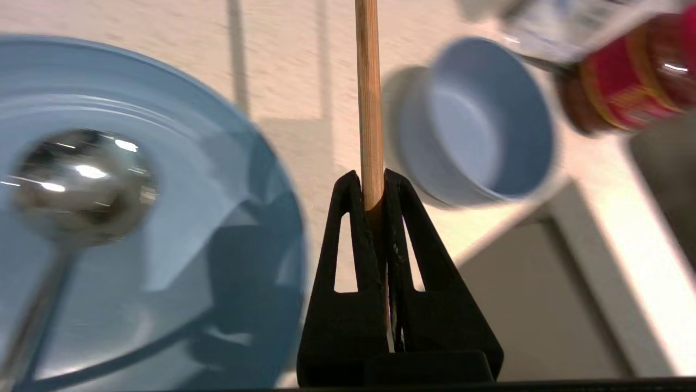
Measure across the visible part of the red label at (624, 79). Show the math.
Physical size ~ 8.4 cm
Edges: (609, 43), (643, 126)
Size in pixels = sqrt((643 - 609)**2 + (126 - 43)**2) = 90 px
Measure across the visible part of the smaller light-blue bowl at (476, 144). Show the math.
Physical size ~ 12.0 cm
Edges: (464, 38), (483, 202)
Size in pixels = sqrt((483 - 464)**2 + (202 - 38)**2) = 165 px
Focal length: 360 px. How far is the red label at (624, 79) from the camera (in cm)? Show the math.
Distance = focal length * physical size / size in pixels = 360 * 8.4 / 90 = 33.6 cm
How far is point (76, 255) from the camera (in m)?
0.172
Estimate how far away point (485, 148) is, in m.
0.295
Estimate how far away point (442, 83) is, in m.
0.286
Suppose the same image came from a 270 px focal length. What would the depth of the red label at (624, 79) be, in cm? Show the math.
Distance = focal length * physical size / size in pixels = 270 * 8.4 / 90 = 25.2 cm
